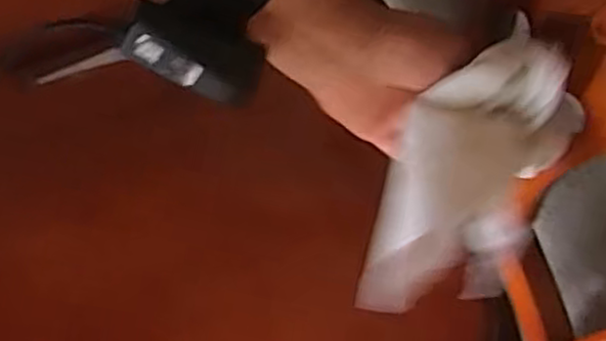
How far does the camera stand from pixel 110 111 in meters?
0.59

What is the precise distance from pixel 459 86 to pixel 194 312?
0.914ft

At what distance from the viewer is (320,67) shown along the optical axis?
1.307ft

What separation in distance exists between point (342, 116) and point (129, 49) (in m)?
0.14

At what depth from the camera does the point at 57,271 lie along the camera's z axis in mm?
548

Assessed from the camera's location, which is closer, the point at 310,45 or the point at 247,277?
the point at 310,45

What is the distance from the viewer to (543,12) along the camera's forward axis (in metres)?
0.42

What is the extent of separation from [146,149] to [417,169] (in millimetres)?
269

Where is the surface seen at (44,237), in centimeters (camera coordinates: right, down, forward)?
(-20.5, 5.4, 55.5)

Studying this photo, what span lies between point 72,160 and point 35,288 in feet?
0.35

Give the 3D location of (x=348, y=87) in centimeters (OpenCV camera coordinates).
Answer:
(2.5, -4.7, 40.6)

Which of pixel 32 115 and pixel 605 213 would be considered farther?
pixel 605 213

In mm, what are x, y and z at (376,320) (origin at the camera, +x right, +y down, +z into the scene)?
(56, 115, 553)

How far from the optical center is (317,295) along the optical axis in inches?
22.12

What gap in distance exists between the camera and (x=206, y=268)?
56.5 cm

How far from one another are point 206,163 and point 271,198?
0.06 metres

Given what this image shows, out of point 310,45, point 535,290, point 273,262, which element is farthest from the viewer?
point 273,262

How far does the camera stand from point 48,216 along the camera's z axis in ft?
1.84

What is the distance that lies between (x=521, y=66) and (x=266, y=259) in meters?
0.26

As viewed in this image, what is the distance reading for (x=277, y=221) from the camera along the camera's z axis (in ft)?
1.90

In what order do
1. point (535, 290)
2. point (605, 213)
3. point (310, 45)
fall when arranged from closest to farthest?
point (310, 45) → point (535, 290) → point (605, 213)

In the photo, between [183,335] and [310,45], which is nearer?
[310,45]

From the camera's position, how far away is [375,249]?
38.3 cm
